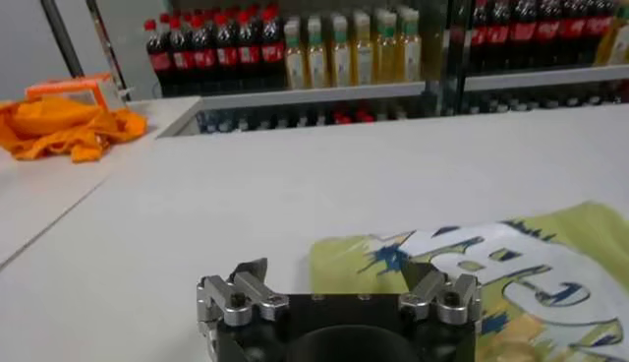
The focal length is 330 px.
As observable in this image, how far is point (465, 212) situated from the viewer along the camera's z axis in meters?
0.334

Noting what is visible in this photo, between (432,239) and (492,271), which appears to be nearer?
(492,271)

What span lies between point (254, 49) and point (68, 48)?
1129 mm

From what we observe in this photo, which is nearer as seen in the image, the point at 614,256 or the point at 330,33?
the point at 614,256

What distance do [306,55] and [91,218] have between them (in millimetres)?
799

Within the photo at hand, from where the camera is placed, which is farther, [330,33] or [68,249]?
[330,33]

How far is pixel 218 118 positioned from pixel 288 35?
0.435 m

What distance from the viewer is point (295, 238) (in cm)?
32.0

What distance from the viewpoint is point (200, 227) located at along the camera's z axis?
34.8 cm

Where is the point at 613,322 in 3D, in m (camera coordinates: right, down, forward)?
(0.194, 0.088, 0.208)

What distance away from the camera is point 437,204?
349 mm

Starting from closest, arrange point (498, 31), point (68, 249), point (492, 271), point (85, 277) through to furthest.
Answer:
point (492, 271) < point (85, 277) < point (68, 249) < point (498, 31)

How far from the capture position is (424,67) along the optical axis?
99.2 cm

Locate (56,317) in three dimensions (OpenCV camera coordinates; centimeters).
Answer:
(-20.9, 10.6, 26.0)

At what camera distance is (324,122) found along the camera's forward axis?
1180 millimetres

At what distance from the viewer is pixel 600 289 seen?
23.0 centimetres

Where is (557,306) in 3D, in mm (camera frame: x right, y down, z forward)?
(169, 83, 222)

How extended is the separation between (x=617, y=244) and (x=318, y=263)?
249mm

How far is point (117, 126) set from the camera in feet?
2.023

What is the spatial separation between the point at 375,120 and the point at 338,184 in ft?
2.865

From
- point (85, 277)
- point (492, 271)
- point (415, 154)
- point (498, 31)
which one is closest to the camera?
point (492, 271)

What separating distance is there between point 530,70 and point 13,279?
4.160 feet

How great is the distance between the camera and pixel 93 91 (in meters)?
0.645
